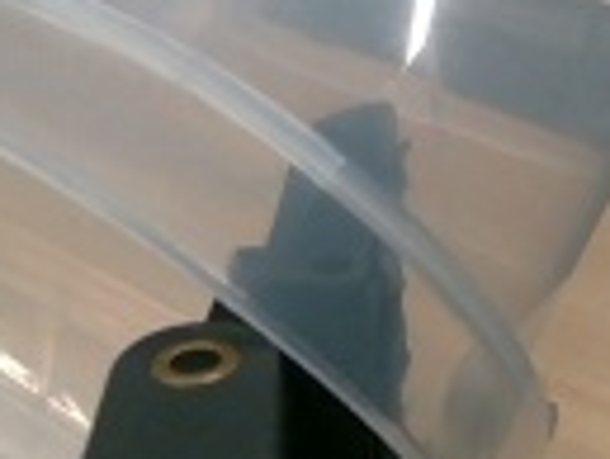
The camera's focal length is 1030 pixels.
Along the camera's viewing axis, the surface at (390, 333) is 0.077 meters out.
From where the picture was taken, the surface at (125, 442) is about 0.067 meters away.
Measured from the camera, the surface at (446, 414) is 0.079 meters away.
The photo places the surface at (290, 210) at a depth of 0.080 meters.
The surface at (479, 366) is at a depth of 0.082 meters.
